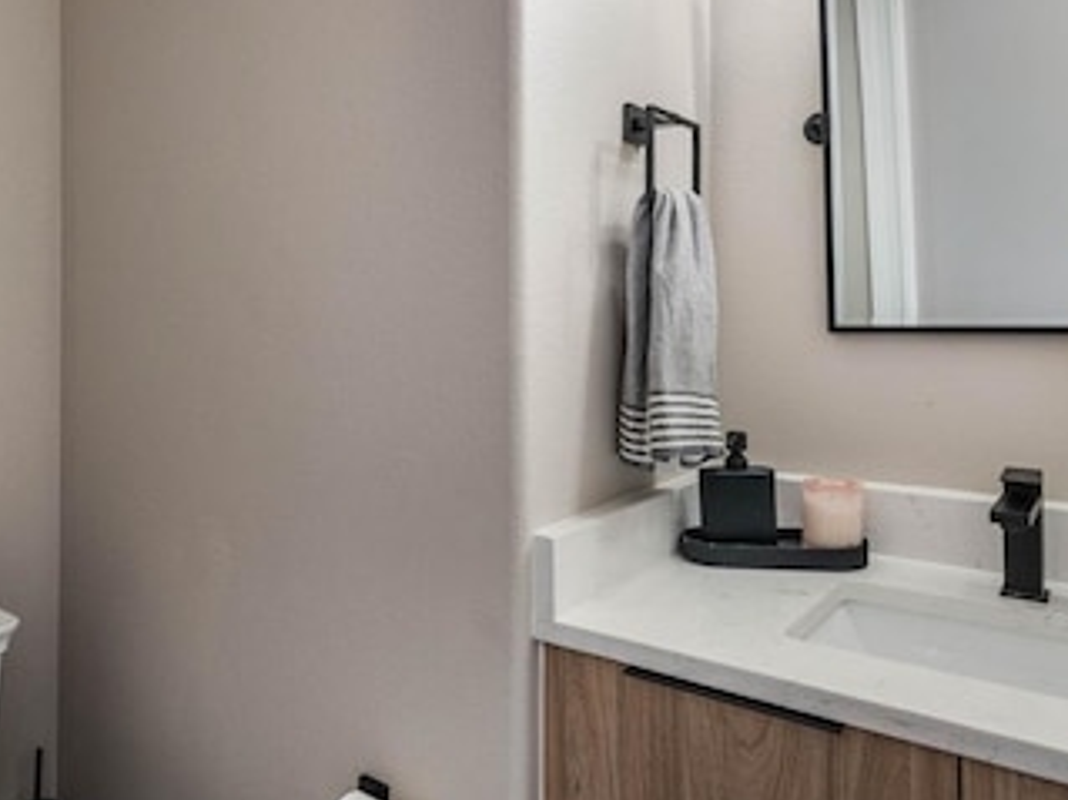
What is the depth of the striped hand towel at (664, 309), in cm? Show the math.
Edge pixels: (671, 185), (669, 464)
Real size ≈ 38.3 cm
Apparent size = √((671 - 669)² + (464 - 185)²) = 279 px
Focal length ≈ 860 px
Depth = focal length × real size / apparent size = 860 × 38.3 / 279 = 118.1 cm
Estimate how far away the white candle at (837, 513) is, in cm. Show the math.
Edge pixels: (833, 477), (833, 549)
Real size ≈ 10.6 cm
Apparent size = 549 - 477 = 72 px
Depth = focal length × real size / apparent size = 860 × 10.6 / 72 = 126.6 cm
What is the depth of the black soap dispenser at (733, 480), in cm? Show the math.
Edge pixels: (736, 430), (736, 543)
Real size ≈ 16.7 cm
Apparent size = 543 - 430 = 113 px
Depth = focal length × real size / apparent size = 860 × 16.7 / 113 = 127.1 cm
